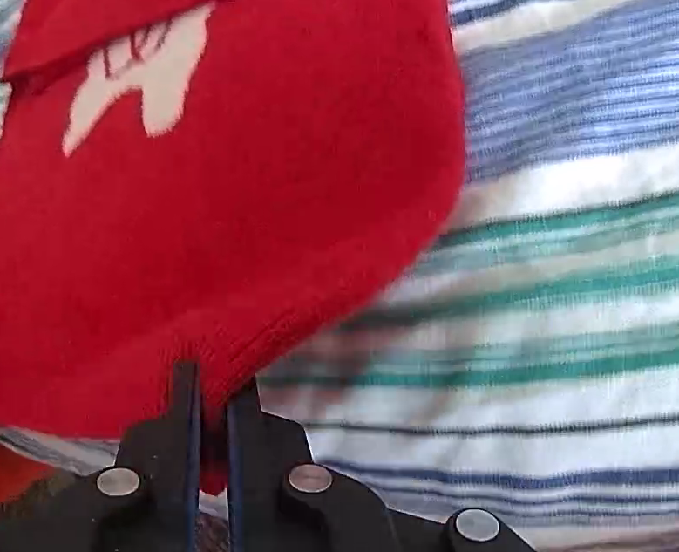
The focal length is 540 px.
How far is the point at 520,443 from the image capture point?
0.463 ft

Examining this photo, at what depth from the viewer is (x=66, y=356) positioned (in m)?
0.228

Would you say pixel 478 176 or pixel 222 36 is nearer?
pixel 478 176

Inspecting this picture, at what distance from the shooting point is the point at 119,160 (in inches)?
9.87

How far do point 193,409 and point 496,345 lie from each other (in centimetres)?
9.1

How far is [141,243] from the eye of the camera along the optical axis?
0.227 meters

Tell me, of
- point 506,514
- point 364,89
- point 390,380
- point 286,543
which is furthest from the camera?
point 364,89

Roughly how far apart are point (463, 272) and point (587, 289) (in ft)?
0.128

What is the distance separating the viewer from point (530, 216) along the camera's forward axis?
0.512ft

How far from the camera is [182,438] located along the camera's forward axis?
90 mm

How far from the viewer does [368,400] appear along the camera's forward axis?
0.545ft

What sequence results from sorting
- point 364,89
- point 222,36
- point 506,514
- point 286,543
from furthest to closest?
point 222,36 → point 364,89 → point 506,514 → point 286,543

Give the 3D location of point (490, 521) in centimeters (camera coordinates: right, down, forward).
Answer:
(2.5, 3.7, 7.5)

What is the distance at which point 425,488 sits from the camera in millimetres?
152

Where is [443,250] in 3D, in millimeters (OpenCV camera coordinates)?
(33, -7, 166)

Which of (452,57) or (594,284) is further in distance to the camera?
(452,57)

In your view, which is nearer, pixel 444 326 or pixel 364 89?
pixel 444 326

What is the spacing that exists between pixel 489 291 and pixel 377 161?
0.190 feet

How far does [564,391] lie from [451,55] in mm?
113

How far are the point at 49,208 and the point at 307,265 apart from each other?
183mm

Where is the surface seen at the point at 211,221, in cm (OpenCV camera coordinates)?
(-5.1, -2.2, 20.9)

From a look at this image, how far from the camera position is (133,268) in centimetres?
22.6

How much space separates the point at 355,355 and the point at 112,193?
0.154 metres
